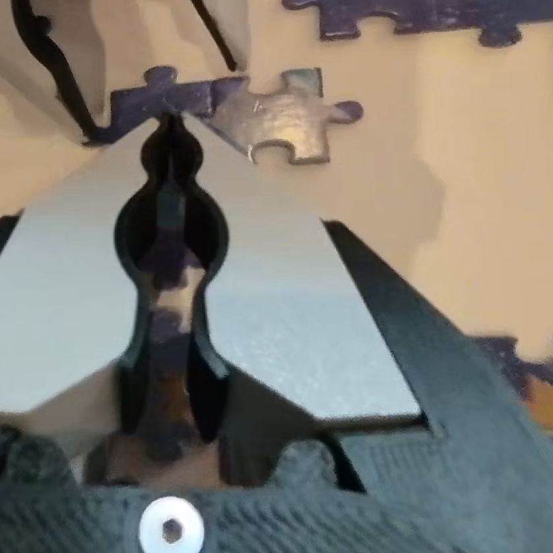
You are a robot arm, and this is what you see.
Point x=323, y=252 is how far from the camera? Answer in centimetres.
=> 9.2 cm.
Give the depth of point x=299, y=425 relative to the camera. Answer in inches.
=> 2.8 in.
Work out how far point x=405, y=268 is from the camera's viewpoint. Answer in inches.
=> 5.9 in.
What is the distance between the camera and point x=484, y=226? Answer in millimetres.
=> 150 mm.
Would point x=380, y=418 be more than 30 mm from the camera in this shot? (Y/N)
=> Y.
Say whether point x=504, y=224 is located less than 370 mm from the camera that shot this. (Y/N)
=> Y.
